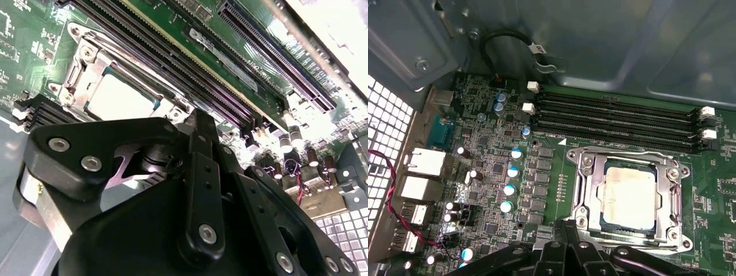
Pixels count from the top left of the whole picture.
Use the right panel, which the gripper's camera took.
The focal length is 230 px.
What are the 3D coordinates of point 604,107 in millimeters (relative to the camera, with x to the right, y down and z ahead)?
(47, -30, 203)

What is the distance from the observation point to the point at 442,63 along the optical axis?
14.6cm

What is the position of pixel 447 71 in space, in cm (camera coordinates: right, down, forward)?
(-7.1, -4.8, 15.6)

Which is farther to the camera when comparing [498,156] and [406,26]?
[498,156]

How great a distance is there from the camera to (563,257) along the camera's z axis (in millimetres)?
95

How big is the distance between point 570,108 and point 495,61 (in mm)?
74

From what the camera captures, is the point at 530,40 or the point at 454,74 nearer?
the point at 530,40

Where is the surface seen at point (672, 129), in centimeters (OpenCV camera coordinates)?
(10.6, -1.1, 19.8)

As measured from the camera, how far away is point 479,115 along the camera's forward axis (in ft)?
0.649

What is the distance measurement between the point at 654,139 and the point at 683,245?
8.6 centimetres

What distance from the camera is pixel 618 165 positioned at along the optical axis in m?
0.186

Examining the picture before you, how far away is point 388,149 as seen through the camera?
0.464 ft

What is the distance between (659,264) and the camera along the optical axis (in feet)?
0.313

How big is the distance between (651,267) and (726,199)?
13.6 centimetres

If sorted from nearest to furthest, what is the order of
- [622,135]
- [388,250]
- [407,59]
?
[407,59]
[388,250]
[622,135]

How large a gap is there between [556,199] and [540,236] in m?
0.030

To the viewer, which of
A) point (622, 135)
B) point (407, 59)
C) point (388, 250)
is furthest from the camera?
point (622, 135)

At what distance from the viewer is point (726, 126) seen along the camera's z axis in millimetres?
203

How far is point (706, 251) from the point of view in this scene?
17.2 centimetres

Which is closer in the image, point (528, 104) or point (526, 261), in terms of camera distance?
point (526, 261)

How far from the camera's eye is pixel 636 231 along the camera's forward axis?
17.1cm

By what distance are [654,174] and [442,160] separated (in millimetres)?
163

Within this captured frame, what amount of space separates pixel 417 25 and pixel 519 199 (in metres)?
0.131
